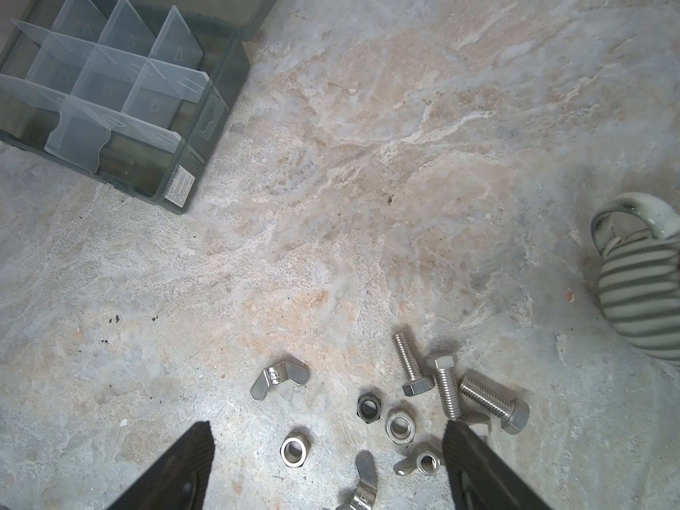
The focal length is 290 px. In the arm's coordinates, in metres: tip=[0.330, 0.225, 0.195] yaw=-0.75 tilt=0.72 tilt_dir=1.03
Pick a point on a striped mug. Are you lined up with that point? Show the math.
Striped mug: at (657, 299)
Going straight down, the gripper lands at: (358, 380)
Error right in the picture ~ 0.197 m
Error up in the picture ~ 0.055 m
Picture right, in the arm's axes = (cos(yaw), sin(yaw)) = (cos(-0.75), sin(-0.75)) = (0.732, -0.682)
Picture up, in the arm's axes = (-sin(yaw), cos(yaw)) = (0.682, 0.732)
Move = error right * picture right + error up * picture up = 0.197 * (0.732, -0.682) + 0.055 * (0.682, 0.732) = (0.182, -0.094) m
Goal = tip + move = (0.330, 0.225) + (0.182, -0.094) = (0.512, 0.131) m
Distance to move = sqrt(0.182**2 + (-0.094)**2) = 0.205 m
Lined up (within 0.02 m)? 0.205 >= 0.02, so no
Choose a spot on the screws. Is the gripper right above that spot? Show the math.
Screws: at (444, 383)
Going straight down, the gripper lands at: (358, 380)
Error right in the picture ~ 0.073 m
Error up in the picture ~ 0.000 m
Picture right, in the arm's axes = (cos(yaw), sin(yaw)) = (cos(-0.75), sin(-0.75)) = (0.732, -0.682)
Picture up, in the arm's axes = (-sin(yaw), cos(yaw)) = (0.682, 0.732)
Move = error right * picture right + error up * picture up = 0.073 * (0.732, -0.682) + 0.000 * (0.682, 0.732) = (0.053, -0.050) m
Goal = tip + move = (0.330, 0.225) + (0.053, -0.050) = (0.383, 0.175) m
Distance to move = sqrt(0.053**2 + (-0.050)**2) = 0.073 m
Lined up (within 0.02 m)? 0.073 >= 0.02, so no
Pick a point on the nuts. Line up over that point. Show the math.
Nuts: at (400, 426)
Going straight down, the gripper lands at: (358, 380)
Error right in the picture ~ 0.035 m
Error up in the picture ~ -0.037 m
Picture right, in the arm's axes = (cos(yaw), sin(yaw)) = (cos(-0.75), sin(-0.75)) = (0.732, -0.682)
Picture up, in the arm's axes = (-sin(yaw), cos(yaw)) = (0.682, 0.732)
Move = error right * picture right + error up * picture up = 0.035 * (0.732, -0.682) + (-0.037) * (0.682, 0.732) = (0.000, -0.051) m
Goal = tip + move = (0.330, 0.225) + (0.000, -0.051) = (0.330, 0.174) m
Distance to move = sqrt(0.000**2 + (-0.051)**2) = 0.051 m
Lined up to begin with (within 0.02 m)? 0.051 >= 0.02, so no
